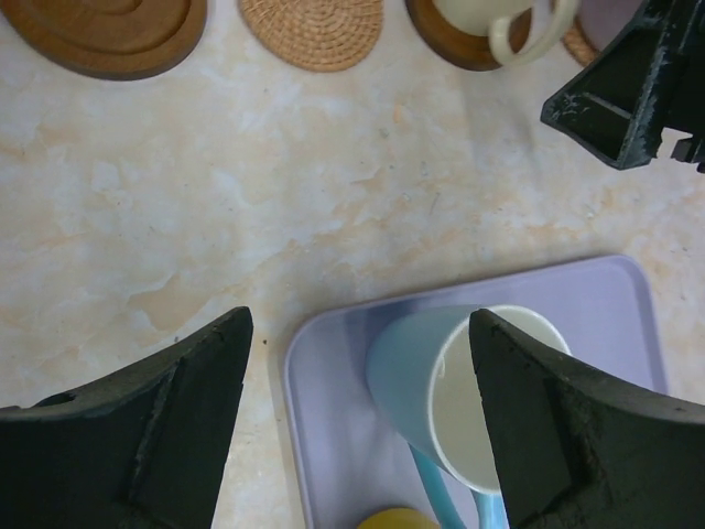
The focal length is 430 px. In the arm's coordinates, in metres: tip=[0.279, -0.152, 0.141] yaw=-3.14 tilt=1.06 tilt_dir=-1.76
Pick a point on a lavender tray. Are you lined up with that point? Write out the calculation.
Lavender tray: at (354, 462)
Where the gripper would land if it went straight down: (300, 326)
Offset right in the image ≈ 0.038 m
Offset up in the image ≈ -0.084 m
Image right, in the arm's axes = (cos(yaw), sin(yaw)) = (cos(-3.14), sin(-3.14)) = (-1.000, -0.002)
Image up, in the arm's axes = (-sin(yaw), cos(yaw)) = (0.002, -1.000)
Move = offset right * image right + offset up * image up = 0.038 * (-1.000, -0.002) + (-0.084) * (0.002, -1.000) = (-0.038, 0.084) m
New position = tip + move = (0.279, -0.152) + (-0.038, 0.084) = (0.241, -0.068) m
Length of the move = sqrt((-0.038)^2 + 0.084^2) = 0.092 m
Lined up (within 0.02 m)? 0.092 >= 0.02, so no
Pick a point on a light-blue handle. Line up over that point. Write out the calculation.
Light-blue handle: at (490, 507)
Where the gripper would land if it went straight down: (300, 326)
Offset right in the image ≈ 0.071 m
Offset up in the image ≈ -0.081 m
Image right, in the arm's axes = (cos(yaw), sin(yaw)) = (cos(-3.14), sin(-3.14)) = (-1.000, -0.002)
Image up, in the arm's axes = (-sin(yaw), cos(yaw)) = (0.002, -1.000)
Move = offset right * image right + offset up * image up = 0.071 * (-1.000, -0.002) + (-0.081) * (0.002, -1.000) = (-0.071, 0.081) m
New position = tip + move = (0.279, -0.152) + (-0.071, 0.081) = (0.208, -0.071) m
Length of the move = sqrt((-0.071)^2 + 0.081^2) = 0.108 m
Lined up before moving (within 0.02 m)? 0.108 >= 0.02, so no
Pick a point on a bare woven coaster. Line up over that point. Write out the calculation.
Bare woven coaster: at (320, 35)
Where the gripper would land if it went straight down: (300, 326)
Offset right in the image ≈ 0.007 m
Offset up in the image ≈ 0.188 m
Image right, in the arm's axes = (cos(yaw), sin(yaw)) = (cos(-3.14), sin(-3.14)) = (-1.000, -0.002)
Image up, in the arm's axes = (-sin(yaw), cos(yaw)) = (0.002, -1.000)
Move = offset right * image right + offset up * image up = 0.007 * (-1.000, -0.002) + 0.188 * (0.002, -1.000) = (-0.007, -0.188) m
New position = tip + move = (0.279, -0.152) + (-0.007, -0.188) = (0.272, -0.340) m
Length of the move = sqrt((-0.007)^2 + (-0.188)^2) = 0.188 m
Lined up before moving (within 0.02 m)? 0.188 >= 0.02, so no
